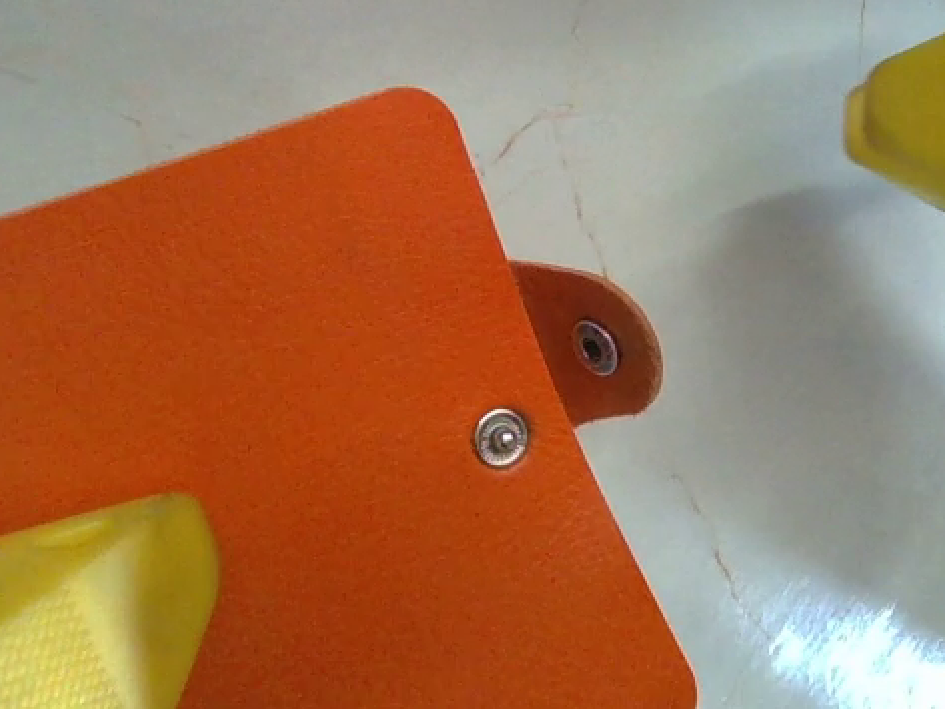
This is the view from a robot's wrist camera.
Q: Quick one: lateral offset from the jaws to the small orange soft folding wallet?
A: Left 1.6 inches
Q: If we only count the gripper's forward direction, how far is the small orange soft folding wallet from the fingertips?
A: ~0.6 inches
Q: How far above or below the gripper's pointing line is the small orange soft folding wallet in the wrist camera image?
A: Up 0.7 inches
